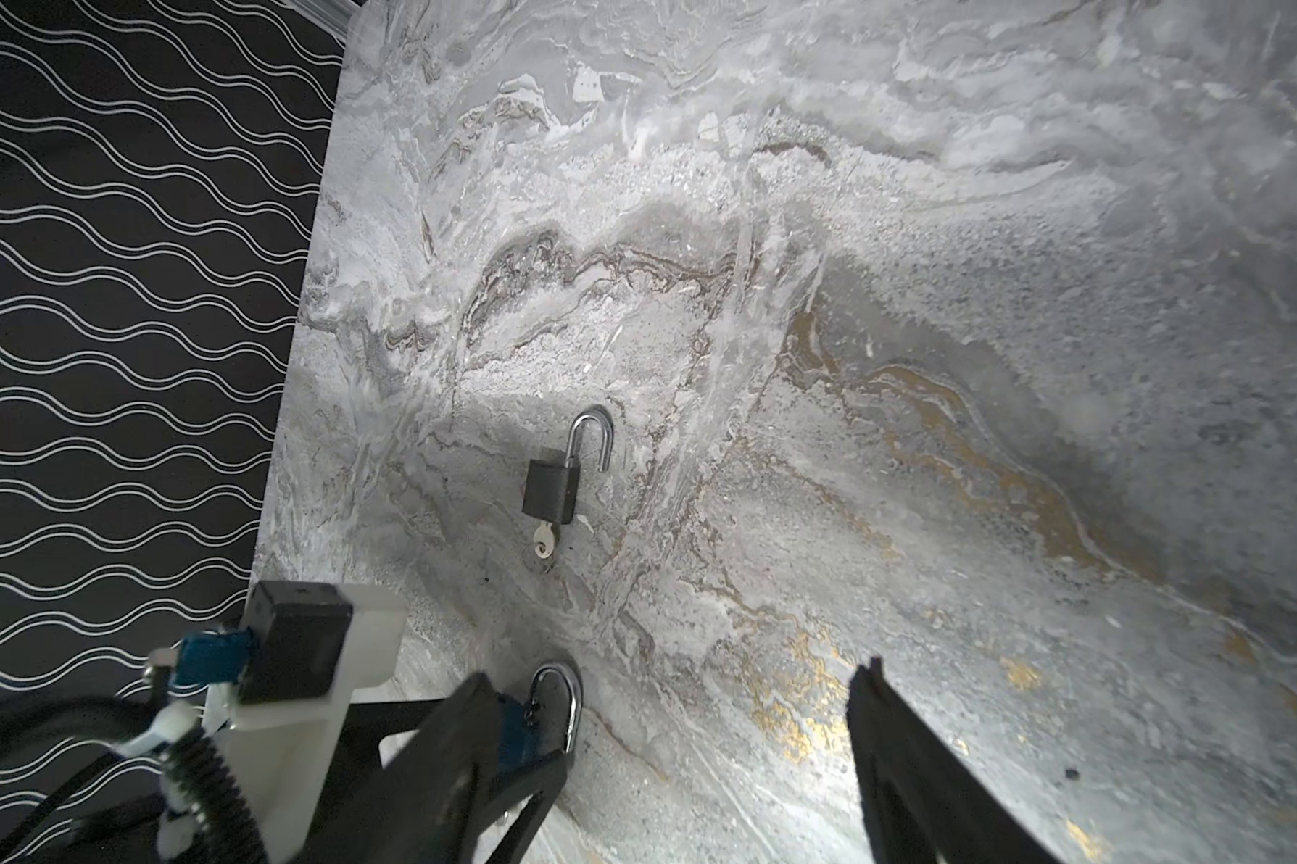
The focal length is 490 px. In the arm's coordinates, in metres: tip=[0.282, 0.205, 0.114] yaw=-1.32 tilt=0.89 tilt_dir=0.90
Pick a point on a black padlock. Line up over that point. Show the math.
Black padlock: pixel (552, 491)
Spot straight below the gripper: (837, 619)
Error right in the image: about -0.143 m
Error up in the image: about 0.048 m
Image right, in the arm's axes = (cos(yaw), sin(yaw)) = (cos(-1.32), sin(-1.32)) = (0.248, -0.969)
Image up, in the arm's axes = (-sin(yaw), cos(yaw)) = (0.969, 0.248)
Move = error right * image right + error up * image up = -0.143 * (0.248, -0.969) + 0.048 * (0.969, 0.248) = (0.011, 0.150) m
Target = tip + move = (0.282, 0.205) + (0.011, 0.150) = (0.293, 0.355) m
Distance to move = sqrt(0.011^2 + 0.150^2) = 0.150 m
Lined up before moving (within 0.02 m)? 0.150 >= 0.02, so no
